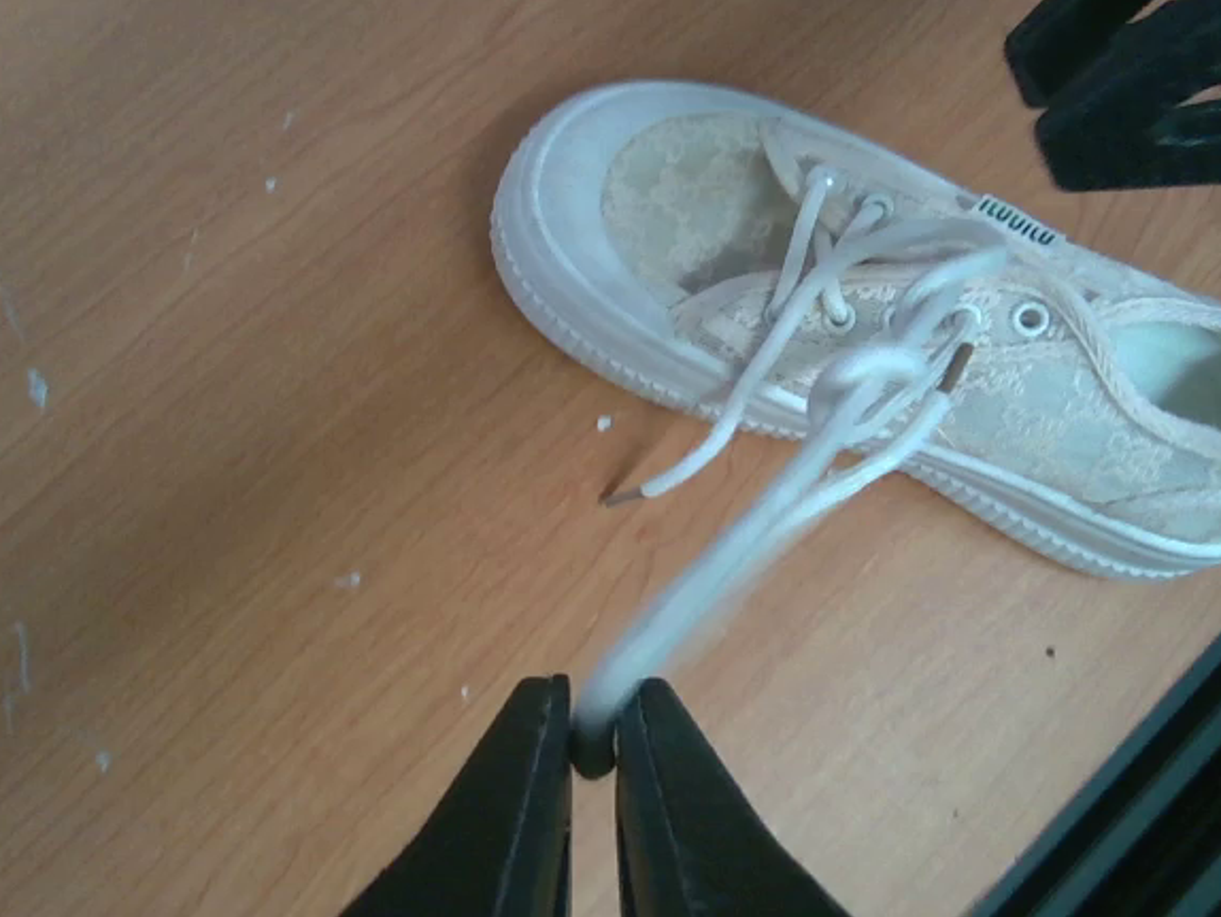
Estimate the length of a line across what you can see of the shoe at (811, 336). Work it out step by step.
Physical size ≈ 17.3 cm
Opposite edges: (574, 355), (1220, 305)
Size in the image = √((1220 - 574)² + (355 - 305)²) = 648 px
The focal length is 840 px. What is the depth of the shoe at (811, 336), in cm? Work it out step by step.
Distance from the camera = focal length · physical size / size in the image = 840 · 17.3 / 648 = 22.4 cm
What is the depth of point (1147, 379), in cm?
23.5
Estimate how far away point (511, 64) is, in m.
0.292
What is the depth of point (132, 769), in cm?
25.2
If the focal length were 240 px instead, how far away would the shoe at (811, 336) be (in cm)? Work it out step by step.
Distance from the camera = focal length · physical size / size in the image = 240 · 17.3 / 648 = 6.4 cm
